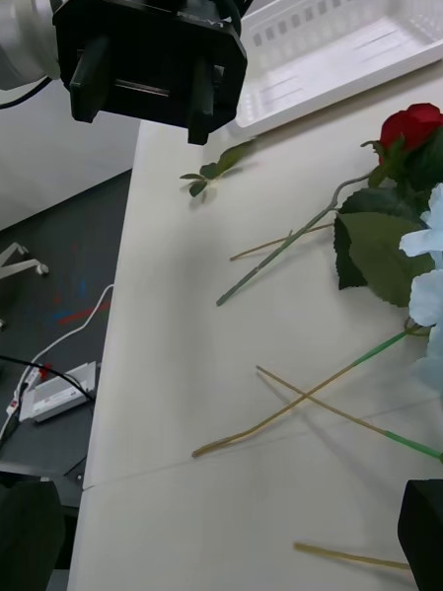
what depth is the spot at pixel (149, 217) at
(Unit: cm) Depth: 63.5cm.
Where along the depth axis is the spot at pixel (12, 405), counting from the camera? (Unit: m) 1.603m or so.
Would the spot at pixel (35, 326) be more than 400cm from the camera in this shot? No.
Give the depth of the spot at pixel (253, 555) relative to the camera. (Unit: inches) About 10.7in from the camera.
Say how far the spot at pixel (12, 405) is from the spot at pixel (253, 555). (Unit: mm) It's about 1626mm.
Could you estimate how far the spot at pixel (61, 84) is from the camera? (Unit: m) Close to 2.131m.
